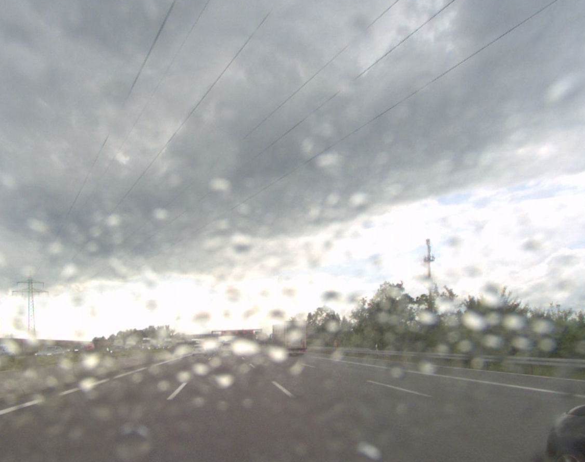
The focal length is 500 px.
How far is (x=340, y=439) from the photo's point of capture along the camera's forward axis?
24.5 ft

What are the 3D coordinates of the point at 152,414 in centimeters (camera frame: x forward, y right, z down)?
(1012, -302, 386)

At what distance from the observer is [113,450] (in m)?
6.44

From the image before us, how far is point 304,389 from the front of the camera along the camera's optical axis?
15765mm

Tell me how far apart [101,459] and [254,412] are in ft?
16.2

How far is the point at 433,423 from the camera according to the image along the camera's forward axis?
9131mm

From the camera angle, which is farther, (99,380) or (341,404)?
(99,380)

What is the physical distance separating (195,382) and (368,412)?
9719 mm

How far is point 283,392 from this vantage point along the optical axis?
589 inches

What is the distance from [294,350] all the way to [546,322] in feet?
82.1

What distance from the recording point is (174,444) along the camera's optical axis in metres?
7.03

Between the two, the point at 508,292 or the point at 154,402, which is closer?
the point at 154,402

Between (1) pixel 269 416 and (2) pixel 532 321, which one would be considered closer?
(1) pixel 269 416

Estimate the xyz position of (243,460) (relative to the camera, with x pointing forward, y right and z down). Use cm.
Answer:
(603, -61, 288)

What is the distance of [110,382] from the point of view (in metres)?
19.0

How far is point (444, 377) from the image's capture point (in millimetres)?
20829

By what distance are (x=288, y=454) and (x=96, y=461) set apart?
2.55 meters

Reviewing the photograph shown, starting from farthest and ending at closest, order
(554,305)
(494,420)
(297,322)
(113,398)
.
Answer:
1. (297,322)
2. (554,305)
3. (113,398)
4. (494,420)

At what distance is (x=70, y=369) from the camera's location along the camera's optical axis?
63.6 ft

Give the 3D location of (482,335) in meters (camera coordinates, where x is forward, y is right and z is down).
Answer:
(37.97, 13.37, 7.59)

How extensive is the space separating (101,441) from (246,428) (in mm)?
2605

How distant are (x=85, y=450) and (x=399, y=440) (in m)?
4.73

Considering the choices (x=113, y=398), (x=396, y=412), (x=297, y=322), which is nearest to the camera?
(x=396, y=412)
